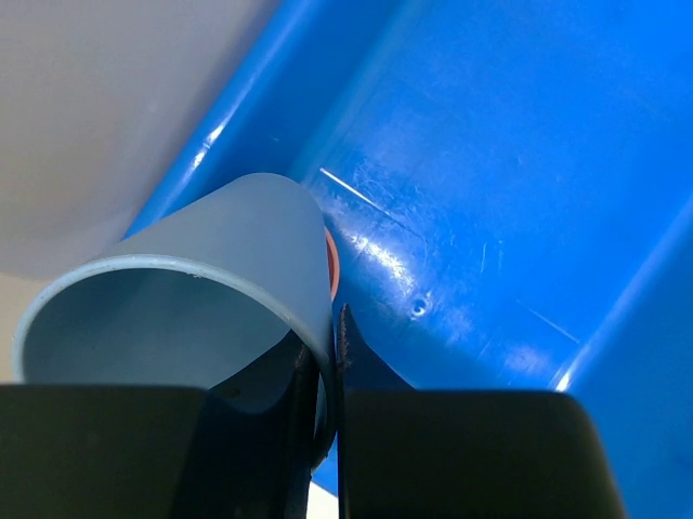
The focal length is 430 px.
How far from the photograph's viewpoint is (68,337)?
12.0 cm

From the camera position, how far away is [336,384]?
80mm

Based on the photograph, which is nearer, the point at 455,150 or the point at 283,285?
the point at 283,285

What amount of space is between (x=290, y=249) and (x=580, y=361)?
34.1 cm

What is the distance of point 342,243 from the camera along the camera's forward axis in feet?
1.214

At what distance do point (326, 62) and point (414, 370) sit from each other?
0.258 m

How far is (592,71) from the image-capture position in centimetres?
36.0

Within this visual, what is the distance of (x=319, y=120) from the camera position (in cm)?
34.9

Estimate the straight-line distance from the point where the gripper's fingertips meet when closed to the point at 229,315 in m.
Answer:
0.054

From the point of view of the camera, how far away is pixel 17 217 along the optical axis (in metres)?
0.203

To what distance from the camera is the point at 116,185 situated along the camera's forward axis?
8.58 inches

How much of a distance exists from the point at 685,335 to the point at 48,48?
435 millimetres

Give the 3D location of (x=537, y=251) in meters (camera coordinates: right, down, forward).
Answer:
(0.167, -0.011, 0.371)

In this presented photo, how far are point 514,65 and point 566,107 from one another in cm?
5.8

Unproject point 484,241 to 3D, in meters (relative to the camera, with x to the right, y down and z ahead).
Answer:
(0.120, -0.019, 0.371)

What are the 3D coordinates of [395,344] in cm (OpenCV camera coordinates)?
(4.3, 7.1, 37.5)

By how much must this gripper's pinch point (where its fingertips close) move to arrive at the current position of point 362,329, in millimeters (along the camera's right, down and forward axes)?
(20, 41, 225)

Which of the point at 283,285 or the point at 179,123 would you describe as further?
the point at 179,123

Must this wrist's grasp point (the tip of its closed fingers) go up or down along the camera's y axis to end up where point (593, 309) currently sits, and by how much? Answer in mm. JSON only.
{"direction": "down", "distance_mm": 24}

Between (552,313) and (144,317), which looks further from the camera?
(552,313)

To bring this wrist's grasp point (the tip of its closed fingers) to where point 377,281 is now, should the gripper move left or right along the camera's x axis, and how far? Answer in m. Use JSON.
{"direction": "right", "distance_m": 0.033}

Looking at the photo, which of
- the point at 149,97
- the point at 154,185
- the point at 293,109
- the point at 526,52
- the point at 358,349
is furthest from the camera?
the point at 526,52

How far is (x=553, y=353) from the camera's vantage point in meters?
0.376

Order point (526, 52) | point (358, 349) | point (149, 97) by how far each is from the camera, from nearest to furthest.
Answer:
point (358, 349) < point (149, 97) < point (526, 52)

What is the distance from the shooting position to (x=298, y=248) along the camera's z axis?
0.142 metres

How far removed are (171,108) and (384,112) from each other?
0.645 ft

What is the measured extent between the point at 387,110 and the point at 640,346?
0.935 ft
